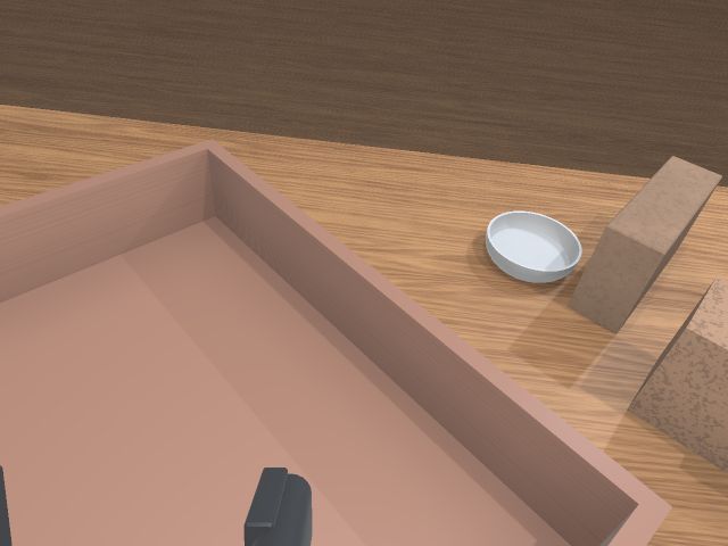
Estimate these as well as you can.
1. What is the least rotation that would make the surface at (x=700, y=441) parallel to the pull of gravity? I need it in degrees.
About 0 deg
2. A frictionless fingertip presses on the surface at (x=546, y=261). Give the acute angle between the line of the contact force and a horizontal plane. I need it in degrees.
About 90 deg
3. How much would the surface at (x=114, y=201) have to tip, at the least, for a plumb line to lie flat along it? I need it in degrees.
About 0 deg
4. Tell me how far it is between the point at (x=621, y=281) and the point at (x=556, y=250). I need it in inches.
About 2.6 in
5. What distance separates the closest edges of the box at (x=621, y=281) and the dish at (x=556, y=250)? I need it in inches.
About 0.4 in
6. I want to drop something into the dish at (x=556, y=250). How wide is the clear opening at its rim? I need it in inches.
About 2.1 in
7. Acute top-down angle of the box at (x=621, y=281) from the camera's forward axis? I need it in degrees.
About 36 deg
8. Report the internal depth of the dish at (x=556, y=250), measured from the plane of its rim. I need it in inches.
About 0.4 in
